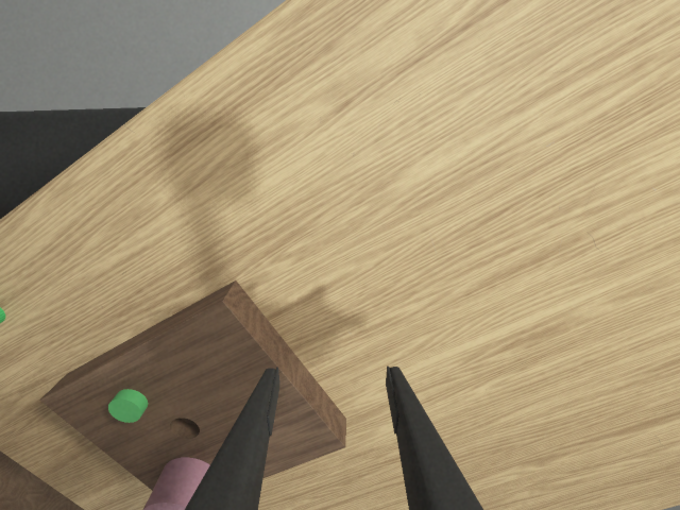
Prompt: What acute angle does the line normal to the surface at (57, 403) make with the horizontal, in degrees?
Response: 90 deg.

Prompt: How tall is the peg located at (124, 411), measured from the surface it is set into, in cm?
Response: 1 centimetre.

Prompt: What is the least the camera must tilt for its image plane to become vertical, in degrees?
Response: 66 deg.

